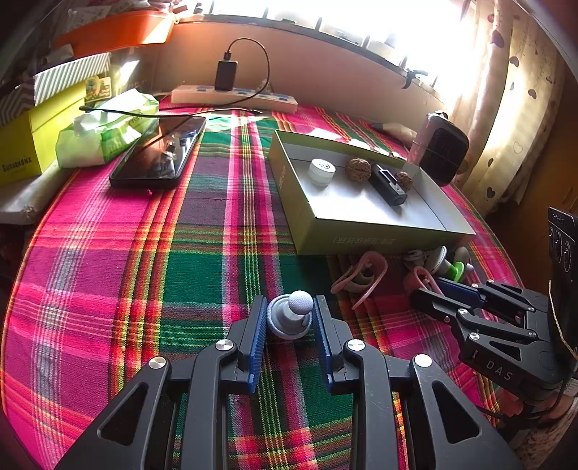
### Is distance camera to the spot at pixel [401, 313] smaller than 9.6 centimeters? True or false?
false

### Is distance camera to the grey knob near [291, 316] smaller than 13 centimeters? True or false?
true

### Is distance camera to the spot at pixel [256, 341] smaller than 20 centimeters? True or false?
true

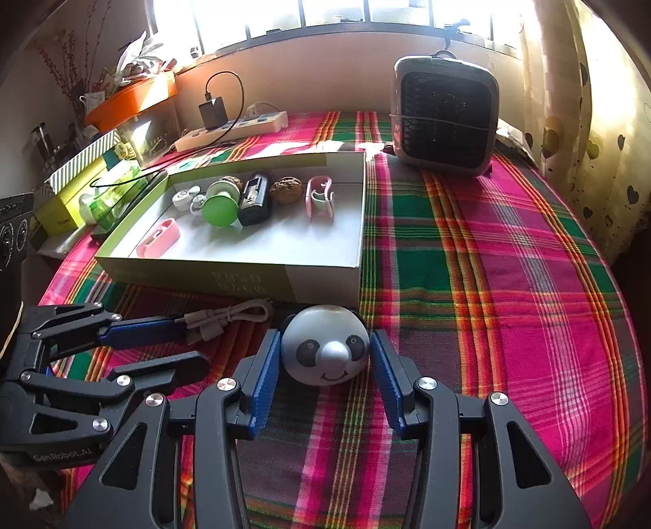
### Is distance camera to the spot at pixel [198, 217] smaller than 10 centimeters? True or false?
false

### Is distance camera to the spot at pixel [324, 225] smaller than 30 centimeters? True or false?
true

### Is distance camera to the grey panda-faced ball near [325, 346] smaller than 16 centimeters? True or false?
true

